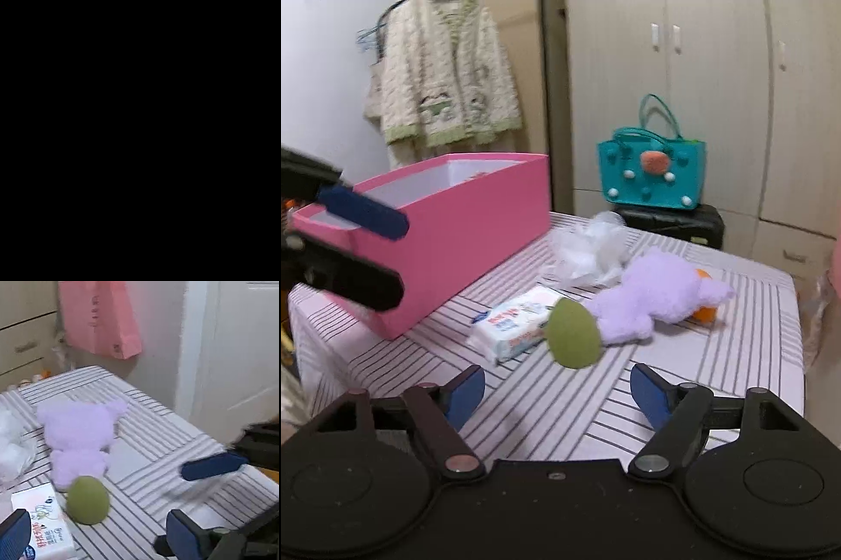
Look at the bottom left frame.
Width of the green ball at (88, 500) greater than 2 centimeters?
yes
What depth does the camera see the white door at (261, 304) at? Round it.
The z-distance from the camera to the white door at (261, 304) is 97 centimeters.
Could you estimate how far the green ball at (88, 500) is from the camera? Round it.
The estimated depth of the green ball at (88, 500) from the camera is 28 centimeters.
